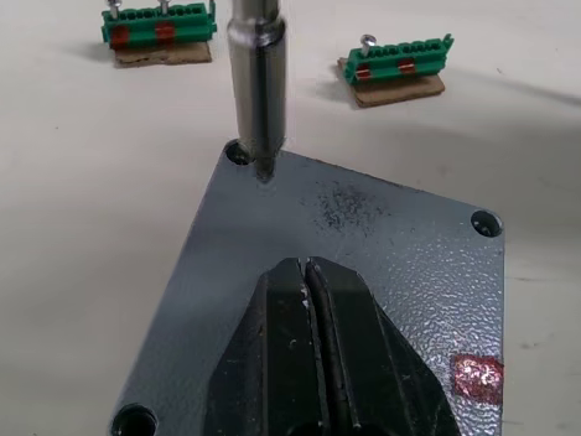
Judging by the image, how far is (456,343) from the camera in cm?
10.4

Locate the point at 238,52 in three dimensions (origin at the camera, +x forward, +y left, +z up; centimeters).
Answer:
(7.6, 0.8, 2.6)

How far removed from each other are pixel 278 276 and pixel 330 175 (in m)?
0.04

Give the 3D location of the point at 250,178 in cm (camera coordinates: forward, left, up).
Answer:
(12.2, 1.0, 1.0)

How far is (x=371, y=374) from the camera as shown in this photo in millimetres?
63

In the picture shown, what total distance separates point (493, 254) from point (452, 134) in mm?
115

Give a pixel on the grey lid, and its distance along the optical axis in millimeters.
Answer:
(356, 249), 114 millimeters

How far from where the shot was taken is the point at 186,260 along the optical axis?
4.23 inches

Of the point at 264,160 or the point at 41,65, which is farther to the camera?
the point at 41,65

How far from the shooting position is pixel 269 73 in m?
0.08

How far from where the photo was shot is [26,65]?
0.21m

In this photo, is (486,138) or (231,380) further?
(486,138)

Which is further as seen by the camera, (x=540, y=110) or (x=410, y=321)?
(x=540, y=110)

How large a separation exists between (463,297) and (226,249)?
0.05m

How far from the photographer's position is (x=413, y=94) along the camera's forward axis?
0.740ft

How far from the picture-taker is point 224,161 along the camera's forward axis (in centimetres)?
12.3

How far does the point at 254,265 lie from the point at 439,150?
134mm

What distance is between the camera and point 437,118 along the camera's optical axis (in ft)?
0.74
